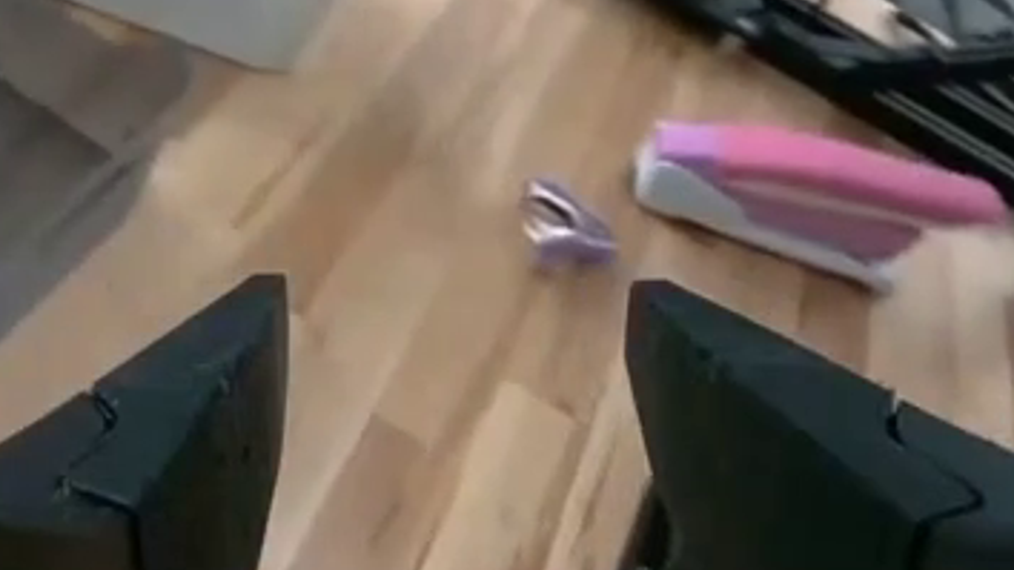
Operator: Is the claim 'the pink stapler is not on the left side of the photo' correct?
Robot: yes
Operator: Scanning the photo from its left edge to its right, does the centre come before or after the pink stapler?
Robot: before
